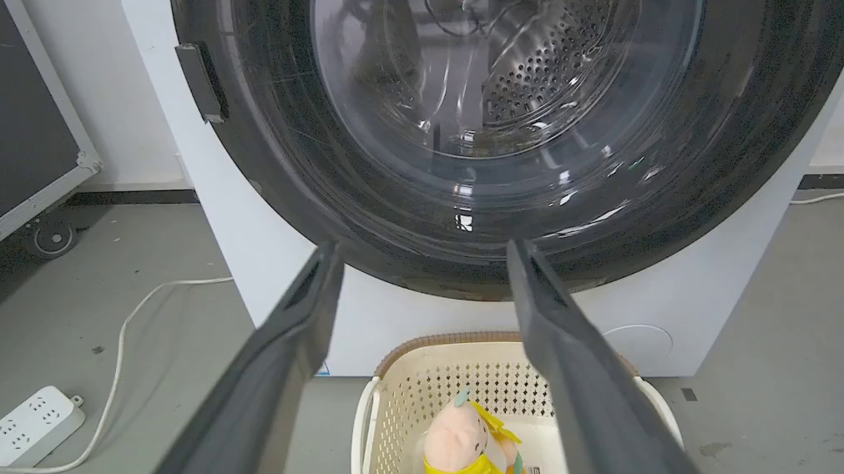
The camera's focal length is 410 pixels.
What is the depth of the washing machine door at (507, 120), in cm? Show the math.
Actual size ~ 47.5 cm
Endpoints: (206, 120), (814, 120)
Size in the image = 814 - 206 = 608 px
Distance = focal length * actual size / size in the image = 410 * 47.5 / 608 = 32.0 cm
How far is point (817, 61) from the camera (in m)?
0.27
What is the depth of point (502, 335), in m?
0.49
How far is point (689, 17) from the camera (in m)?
0.32
